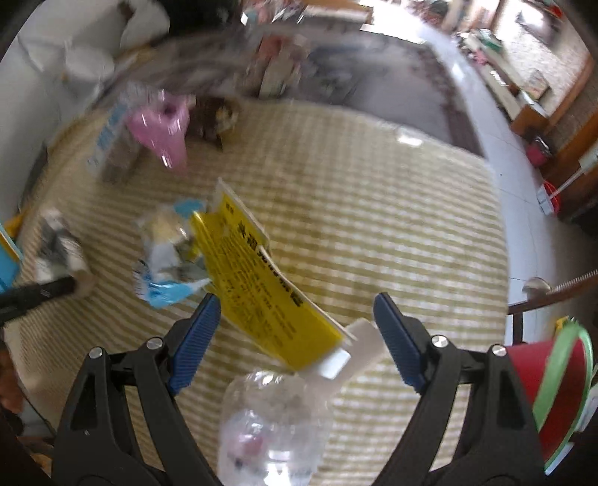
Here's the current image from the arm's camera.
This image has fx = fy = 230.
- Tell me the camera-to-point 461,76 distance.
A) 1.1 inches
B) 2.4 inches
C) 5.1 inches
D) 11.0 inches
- D) 11.0 inches
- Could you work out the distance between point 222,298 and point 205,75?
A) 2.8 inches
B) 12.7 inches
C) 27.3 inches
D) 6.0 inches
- B) 12.7 inches
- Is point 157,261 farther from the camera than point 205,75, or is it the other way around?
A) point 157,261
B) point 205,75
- B) point 205,75
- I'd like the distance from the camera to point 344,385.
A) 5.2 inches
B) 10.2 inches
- A) 5.2 inches
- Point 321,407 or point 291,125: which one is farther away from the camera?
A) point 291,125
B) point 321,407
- A) point 291,125
